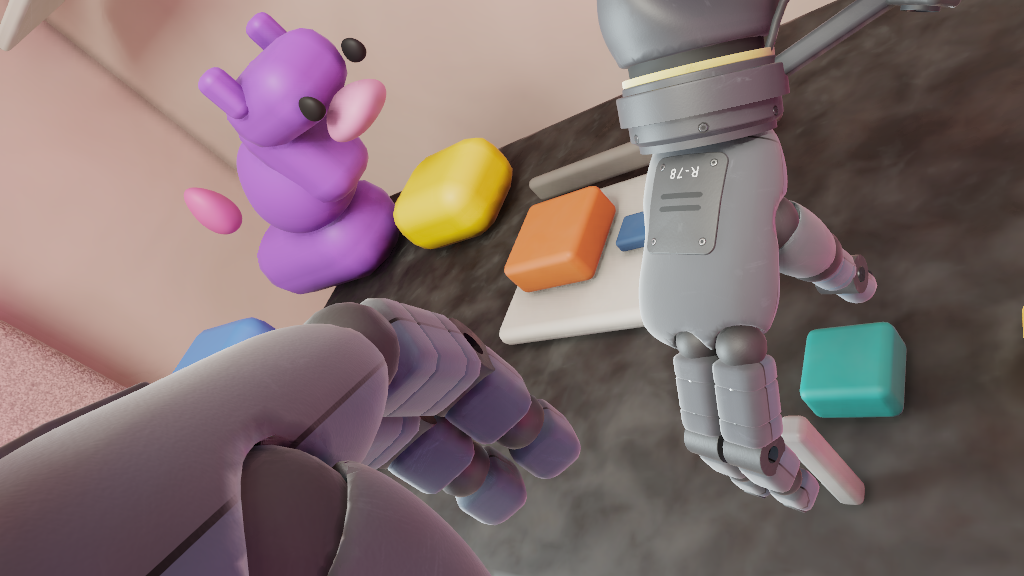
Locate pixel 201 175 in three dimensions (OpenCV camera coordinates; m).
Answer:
(-0.853, -0.309, 1.870)

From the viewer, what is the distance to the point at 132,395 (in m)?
0.074

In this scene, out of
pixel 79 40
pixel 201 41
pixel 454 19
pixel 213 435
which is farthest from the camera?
pixel 79 40

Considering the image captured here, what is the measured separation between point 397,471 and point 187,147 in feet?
6.386

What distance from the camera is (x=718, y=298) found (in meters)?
0.253

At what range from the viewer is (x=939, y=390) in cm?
37.7

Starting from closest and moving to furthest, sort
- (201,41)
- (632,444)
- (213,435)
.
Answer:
1. (213,435)
2. (632,444)
3. (201,41)

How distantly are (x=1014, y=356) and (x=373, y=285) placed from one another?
0.799 m

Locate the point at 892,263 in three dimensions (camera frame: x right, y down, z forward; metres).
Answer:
(0.248, -0.016, 0.445)

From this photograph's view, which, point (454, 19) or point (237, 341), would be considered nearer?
point (237, 341)

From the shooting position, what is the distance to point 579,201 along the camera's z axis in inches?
24.85

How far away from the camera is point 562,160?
2.764 ft

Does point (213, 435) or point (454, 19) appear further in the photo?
point (454, 19)

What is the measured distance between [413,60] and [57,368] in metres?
0.967

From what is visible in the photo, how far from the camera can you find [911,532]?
344 mm

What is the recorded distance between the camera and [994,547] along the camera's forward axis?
318 millimetres

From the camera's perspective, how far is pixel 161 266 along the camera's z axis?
5.780 ft

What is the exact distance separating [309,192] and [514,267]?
1.192 feet

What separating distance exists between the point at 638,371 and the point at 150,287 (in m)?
1.575

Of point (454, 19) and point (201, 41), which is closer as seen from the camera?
point (454, 19)

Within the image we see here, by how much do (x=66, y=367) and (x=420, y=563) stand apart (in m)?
1.635

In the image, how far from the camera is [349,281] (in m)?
1.056

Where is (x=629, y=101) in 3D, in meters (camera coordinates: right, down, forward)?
(0.045, -0.072, 0.262)
